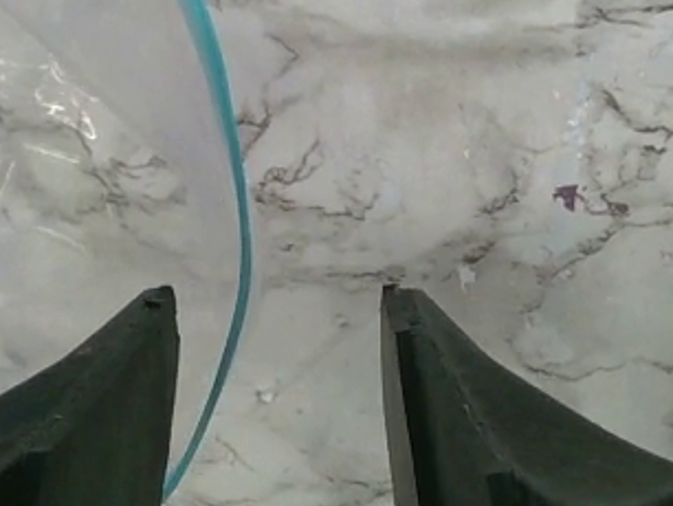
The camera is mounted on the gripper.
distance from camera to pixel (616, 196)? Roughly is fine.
29 cm
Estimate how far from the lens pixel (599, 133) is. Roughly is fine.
29 cm
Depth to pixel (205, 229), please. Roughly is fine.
36 cm
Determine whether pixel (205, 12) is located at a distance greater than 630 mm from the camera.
no
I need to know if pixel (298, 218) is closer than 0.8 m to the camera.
yes
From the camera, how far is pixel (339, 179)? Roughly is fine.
33 cm
